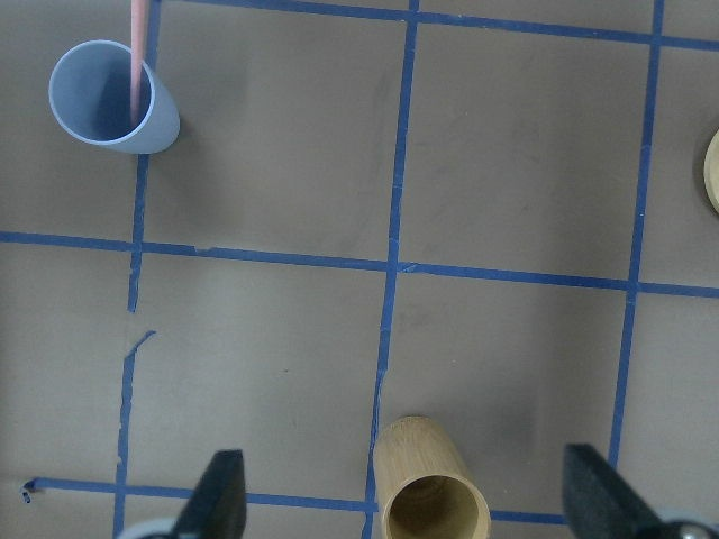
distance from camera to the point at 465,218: 504mm
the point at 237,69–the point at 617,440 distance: 520mm
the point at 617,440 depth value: 518mm
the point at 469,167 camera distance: 502mm
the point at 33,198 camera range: 493mm
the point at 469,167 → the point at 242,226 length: 226mm
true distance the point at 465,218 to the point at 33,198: 415mm
